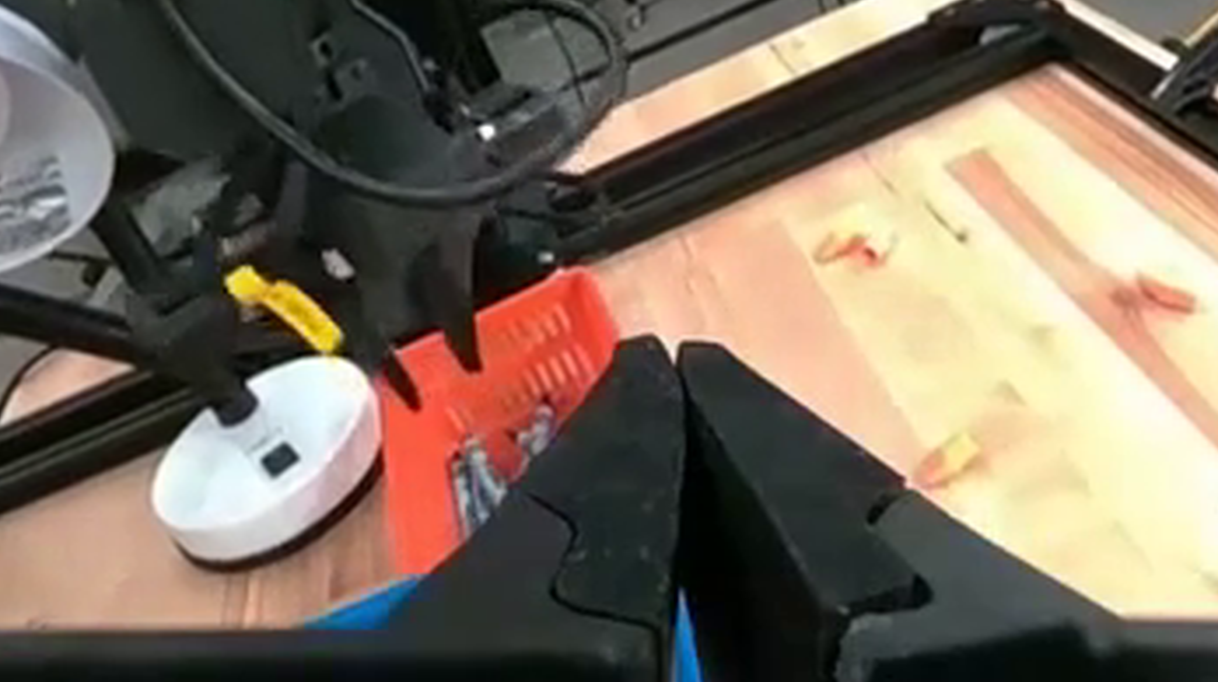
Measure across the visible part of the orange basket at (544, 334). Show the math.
Real span ≈ 13.5 cm
Opposite edges: (389, 494), (579, 274)
Span in pixels = √((579 - 389)² + (494 - 274)²) = 291 px
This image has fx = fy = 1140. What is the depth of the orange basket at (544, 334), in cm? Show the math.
Depth = focal length · real span / span in pixels = 1140 · 13.5 / 291 = 52.9 cm
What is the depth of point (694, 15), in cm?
305.8
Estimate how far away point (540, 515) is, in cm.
6.9
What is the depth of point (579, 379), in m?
0.56
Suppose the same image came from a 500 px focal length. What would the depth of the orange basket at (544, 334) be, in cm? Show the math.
Depth = focal length · real span / span in pixels = 500 · 13.5 / 291 = 23.2 cm
